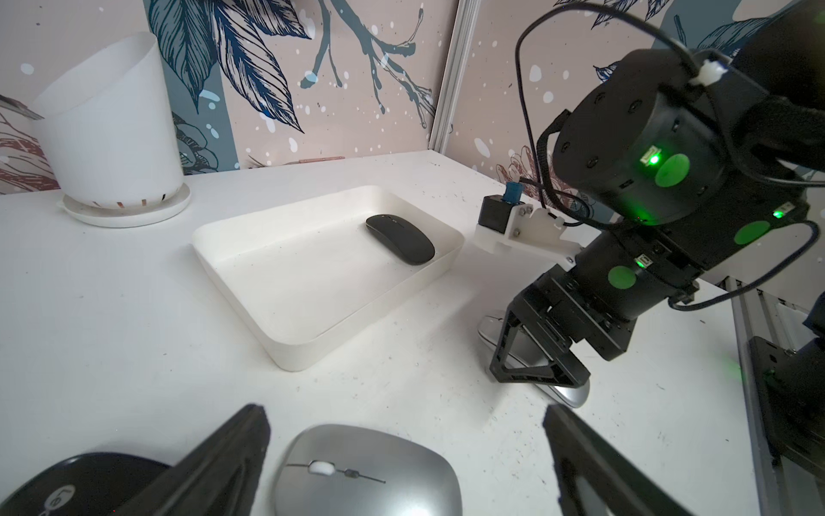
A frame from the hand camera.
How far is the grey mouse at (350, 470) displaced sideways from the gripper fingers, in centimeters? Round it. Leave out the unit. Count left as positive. 3
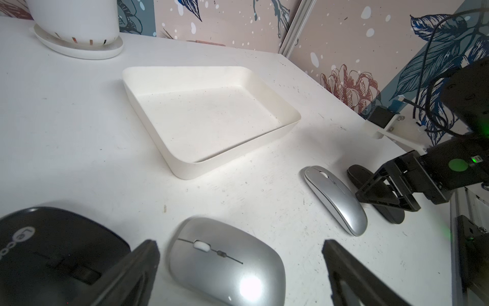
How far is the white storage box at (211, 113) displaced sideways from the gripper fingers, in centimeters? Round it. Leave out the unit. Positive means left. 5
